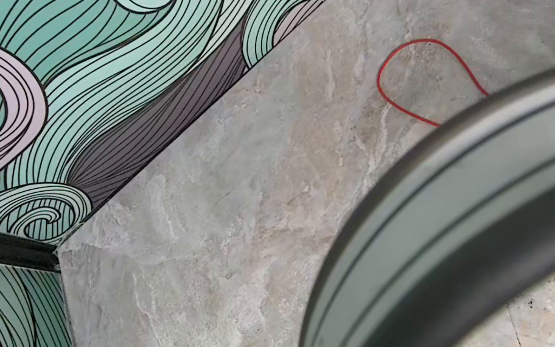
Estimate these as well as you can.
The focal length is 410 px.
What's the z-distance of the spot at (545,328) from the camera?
Estimated at 35.9 centimetres.
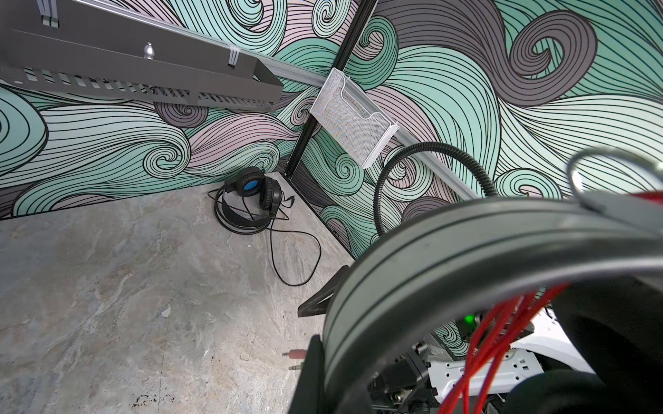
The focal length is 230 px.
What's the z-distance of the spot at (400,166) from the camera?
Estimated at 75.9 centimetres.
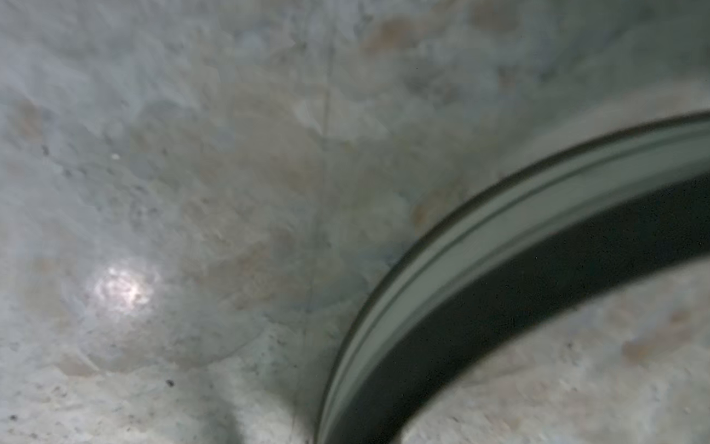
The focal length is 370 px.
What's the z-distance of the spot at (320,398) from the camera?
Estimated at 8.6 centimetres.
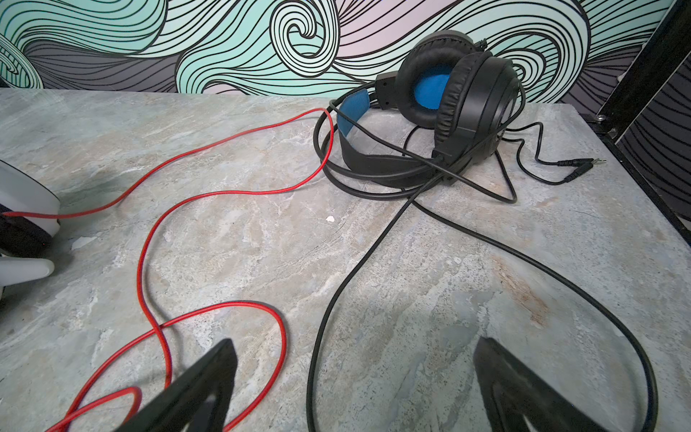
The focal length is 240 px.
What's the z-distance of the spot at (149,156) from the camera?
Estimated at 33.2 centimetres.
